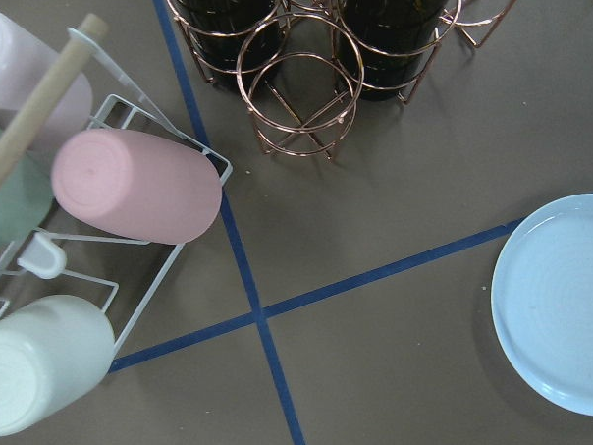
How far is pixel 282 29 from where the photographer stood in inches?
15.53

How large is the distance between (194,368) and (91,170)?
0.608ft

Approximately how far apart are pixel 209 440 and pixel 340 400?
10.5 cm

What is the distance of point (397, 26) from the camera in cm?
29.3

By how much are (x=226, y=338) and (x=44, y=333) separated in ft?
0.44

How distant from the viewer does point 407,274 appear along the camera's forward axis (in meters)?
0.37

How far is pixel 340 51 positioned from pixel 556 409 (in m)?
0.33

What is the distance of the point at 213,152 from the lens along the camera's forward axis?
38.3 cm

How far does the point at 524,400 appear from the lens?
35.5cm

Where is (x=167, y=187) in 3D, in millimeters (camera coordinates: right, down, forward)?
(-74, -20, 263)

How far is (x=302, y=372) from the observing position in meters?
0.36

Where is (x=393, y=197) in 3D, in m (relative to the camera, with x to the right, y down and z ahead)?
(0.081, -0.021, 0.382)

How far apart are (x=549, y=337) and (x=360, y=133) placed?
0.23 m

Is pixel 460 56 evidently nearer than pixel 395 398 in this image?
No

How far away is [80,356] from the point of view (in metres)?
0.28

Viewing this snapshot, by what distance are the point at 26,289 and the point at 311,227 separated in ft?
0.77

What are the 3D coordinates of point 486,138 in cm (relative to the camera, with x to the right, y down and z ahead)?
(16.4, -7.3, 39.2)

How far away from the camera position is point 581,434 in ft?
1.15

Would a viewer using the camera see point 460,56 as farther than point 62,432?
Yes

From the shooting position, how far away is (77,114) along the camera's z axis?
0.925ft
